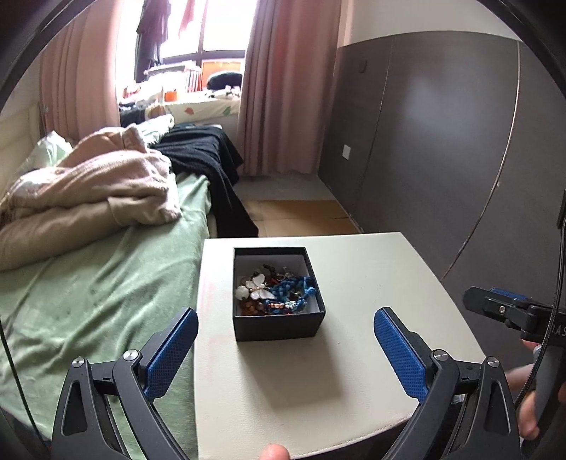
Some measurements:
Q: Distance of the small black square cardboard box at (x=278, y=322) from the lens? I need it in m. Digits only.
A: 0.222
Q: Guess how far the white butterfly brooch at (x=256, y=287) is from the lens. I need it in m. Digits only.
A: 0.272
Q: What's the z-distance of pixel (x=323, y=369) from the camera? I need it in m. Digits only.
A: 0.224
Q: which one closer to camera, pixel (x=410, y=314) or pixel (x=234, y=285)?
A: pixel (x=234, y=285)
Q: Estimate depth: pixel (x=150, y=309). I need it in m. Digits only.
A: 0.257
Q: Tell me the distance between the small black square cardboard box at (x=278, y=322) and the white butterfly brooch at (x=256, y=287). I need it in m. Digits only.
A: 0.064
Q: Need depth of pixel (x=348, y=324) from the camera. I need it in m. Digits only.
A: 0.277
